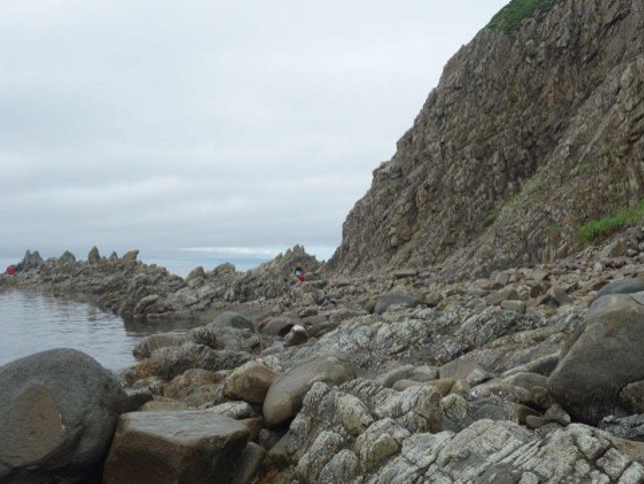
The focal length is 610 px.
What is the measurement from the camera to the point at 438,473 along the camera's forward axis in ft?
22.3

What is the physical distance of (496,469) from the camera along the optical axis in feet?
20.6

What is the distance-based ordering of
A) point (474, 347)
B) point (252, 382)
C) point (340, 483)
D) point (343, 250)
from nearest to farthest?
1. point (340, 483)
2. point (252, 382)
3. point (474, 347)
4. point (343, 250)

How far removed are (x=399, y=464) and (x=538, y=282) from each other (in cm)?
1517

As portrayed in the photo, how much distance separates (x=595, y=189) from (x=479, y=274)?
7.40m

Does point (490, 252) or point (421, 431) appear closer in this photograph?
point (421, 431)

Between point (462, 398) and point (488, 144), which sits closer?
point (462, 398)

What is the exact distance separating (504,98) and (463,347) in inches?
1395

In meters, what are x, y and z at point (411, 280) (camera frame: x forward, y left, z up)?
(35.90, -5.33, -2.30)

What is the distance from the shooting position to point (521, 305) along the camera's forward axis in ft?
55.3

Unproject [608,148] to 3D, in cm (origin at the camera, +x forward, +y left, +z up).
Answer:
(3124, -1494, 488)

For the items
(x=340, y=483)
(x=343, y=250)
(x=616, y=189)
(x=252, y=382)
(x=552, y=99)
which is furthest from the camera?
(x=343, y=250)

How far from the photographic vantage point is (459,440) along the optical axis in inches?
277

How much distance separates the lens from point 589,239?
2858cm

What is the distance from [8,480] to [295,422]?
14.7 feet

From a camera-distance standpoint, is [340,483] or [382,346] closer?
[340,483]

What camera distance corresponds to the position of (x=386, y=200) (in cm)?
5175

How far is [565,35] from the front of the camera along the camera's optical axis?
44.4m

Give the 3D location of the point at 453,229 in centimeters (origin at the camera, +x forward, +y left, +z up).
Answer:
(4379, -952, 87)

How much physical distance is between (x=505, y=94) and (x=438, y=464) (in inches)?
1721

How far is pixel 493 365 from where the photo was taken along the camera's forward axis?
1306 cm

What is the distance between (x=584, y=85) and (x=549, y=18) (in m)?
7.00

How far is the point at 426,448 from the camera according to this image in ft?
24.3
